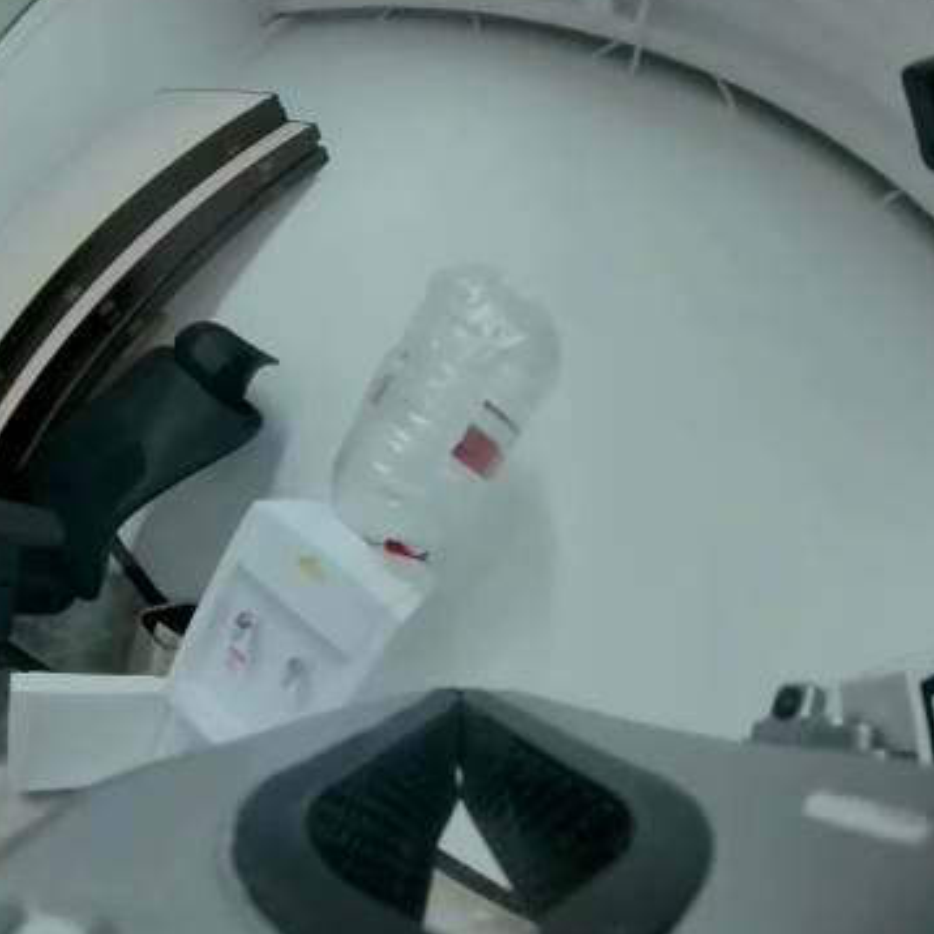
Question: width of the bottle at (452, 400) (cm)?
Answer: Approximately 25.0 cm.

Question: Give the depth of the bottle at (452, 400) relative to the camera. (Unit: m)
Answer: Approximately 0.554 m.

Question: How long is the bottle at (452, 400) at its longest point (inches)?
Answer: Approximately 17.2 in.

